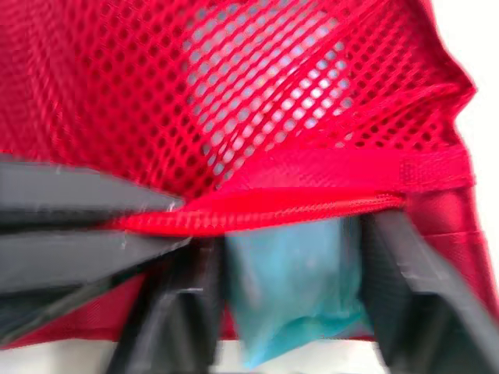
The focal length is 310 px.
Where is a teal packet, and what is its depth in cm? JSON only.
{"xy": [292, 305], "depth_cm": 7.5}
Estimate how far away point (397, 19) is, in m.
0.120
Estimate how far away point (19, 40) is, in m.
0.124
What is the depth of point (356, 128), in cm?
10.1
